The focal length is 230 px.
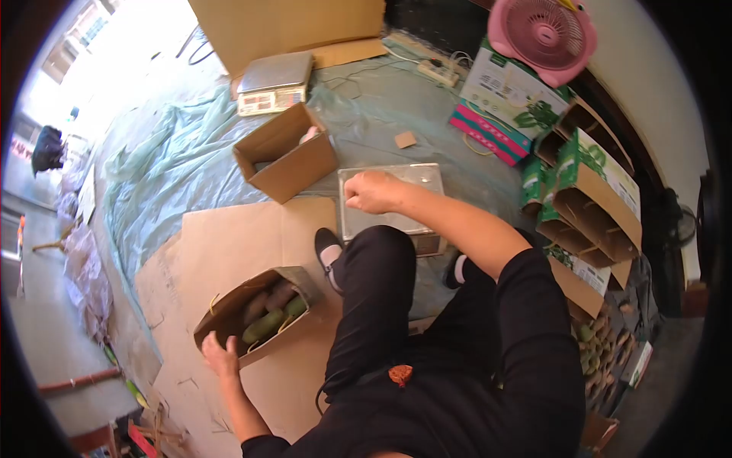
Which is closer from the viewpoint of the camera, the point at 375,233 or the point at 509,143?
the point at 375,233

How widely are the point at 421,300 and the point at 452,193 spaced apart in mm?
409

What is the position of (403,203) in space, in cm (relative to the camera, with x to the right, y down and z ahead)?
(5.8, -3.2, 30.9)

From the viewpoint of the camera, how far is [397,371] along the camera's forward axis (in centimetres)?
29.4

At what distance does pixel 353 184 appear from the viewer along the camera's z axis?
1.212 feet

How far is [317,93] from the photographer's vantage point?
86.7cm

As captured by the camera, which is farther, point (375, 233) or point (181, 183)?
point (181, 183)

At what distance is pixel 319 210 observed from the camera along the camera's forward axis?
81.2 centimetres

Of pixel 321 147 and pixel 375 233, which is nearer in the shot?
pixel 375 233

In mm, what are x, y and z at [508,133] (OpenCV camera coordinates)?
(578, -366, 721)

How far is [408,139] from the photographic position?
2.738 feet

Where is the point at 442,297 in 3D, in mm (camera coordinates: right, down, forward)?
(287, 238, 745)

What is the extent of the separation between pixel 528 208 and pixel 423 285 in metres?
0.514

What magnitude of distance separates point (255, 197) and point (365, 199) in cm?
66.1

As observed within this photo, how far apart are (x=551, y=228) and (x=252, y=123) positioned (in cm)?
124.2

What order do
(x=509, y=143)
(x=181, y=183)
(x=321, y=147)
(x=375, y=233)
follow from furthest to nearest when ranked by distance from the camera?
(x=181, y=183) → (x=509, y=143) → (x=321, y=147) → (x=375, y=233)

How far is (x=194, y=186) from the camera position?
0.854 m

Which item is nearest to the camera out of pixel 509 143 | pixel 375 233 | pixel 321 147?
pixel 375 233

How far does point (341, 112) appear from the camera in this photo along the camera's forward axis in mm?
883

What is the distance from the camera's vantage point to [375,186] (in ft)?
1.113

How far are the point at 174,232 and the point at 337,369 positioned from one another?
3.067ft

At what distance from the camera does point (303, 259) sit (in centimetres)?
79.2

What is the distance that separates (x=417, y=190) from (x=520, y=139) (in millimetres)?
738
